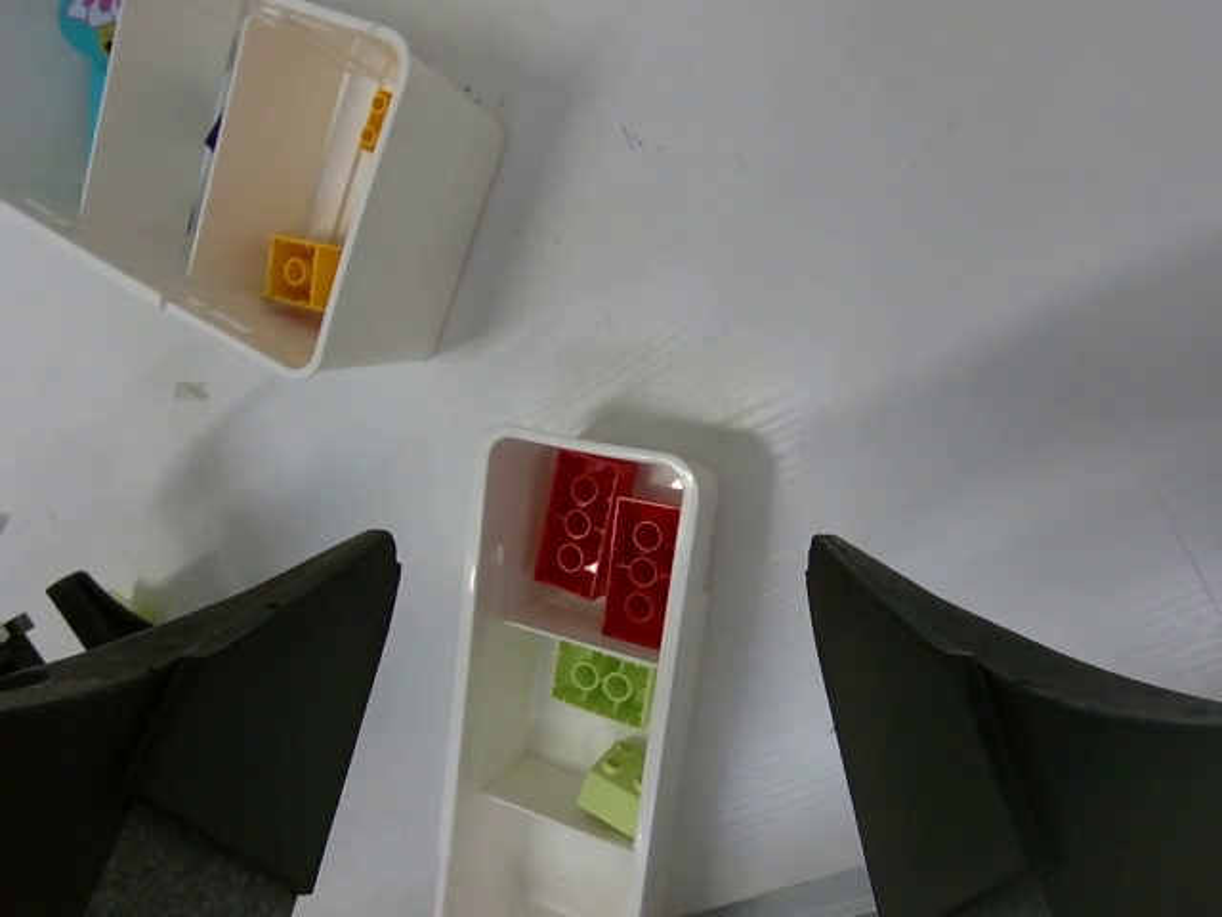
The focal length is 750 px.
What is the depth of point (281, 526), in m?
0.444
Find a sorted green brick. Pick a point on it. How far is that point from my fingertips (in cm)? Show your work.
Where the fingertips would meet: pixel (598, 549), depth ~ 14.9 cm
Sorted green brick: pixel (608, 686), depth ~ 33.9 cm
Ahead = object depth - fingertip depth = 33.9 - 14.9 = 19.0 cm
Right of the fingertips ~ -0.3 cm
Down from the fingertips ~ 8.7 cm
Total distance = sqrt(ahead**2 + right**2 + down**2) = sqrt(19.0**2 + (-0.3)**2 + 8.7**2) = 20.9 cm
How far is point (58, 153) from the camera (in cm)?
43.6
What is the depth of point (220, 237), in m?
0.371
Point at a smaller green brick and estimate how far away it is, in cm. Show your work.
Pixel: (608, 797)
Edges: (607, 823), (615, 743)
Span in pixels = sqrt((615 - 607)**2 + (823 - 743)**2) = 80 px
Real span ~ 3.4 cm
Depth = focal length * real span / span in pixels = 750 * 3.4 / 80 = 31.9 cm
